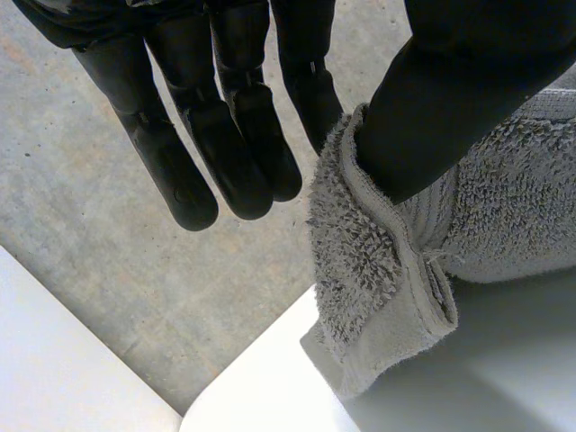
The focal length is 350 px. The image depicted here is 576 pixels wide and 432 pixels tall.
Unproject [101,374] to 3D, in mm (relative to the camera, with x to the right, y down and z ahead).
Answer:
(-270, 224, 504)

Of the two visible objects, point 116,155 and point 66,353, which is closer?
point 66,353

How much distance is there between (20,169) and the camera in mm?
550

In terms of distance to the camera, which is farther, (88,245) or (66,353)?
(88,245)

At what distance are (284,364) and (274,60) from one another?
475 millimetres

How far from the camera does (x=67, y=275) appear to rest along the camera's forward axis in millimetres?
564

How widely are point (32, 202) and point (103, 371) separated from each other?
285 mm

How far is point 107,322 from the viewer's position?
574 mm

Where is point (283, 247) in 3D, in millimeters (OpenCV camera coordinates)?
(-8, 50, 607)

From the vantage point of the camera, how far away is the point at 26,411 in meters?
0.37

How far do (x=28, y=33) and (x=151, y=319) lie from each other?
489 millimetres

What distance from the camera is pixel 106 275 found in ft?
1.88

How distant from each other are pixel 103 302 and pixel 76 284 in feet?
0.16

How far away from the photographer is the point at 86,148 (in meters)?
0.56

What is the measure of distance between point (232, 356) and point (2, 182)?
0.46 metres

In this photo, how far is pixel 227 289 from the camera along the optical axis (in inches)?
23.51

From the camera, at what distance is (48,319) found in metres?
0.51

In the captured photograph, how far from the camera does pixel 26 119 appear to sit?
0.55 metres

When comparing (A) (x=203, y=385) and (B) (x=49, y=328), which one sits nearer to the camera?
(B) (x=49, y=328)

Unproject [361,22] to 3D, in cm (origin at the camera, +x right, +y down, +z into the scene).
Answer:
(12.7, -34.3, 61.3)

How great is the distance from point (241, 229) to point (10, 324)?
337 millimetres
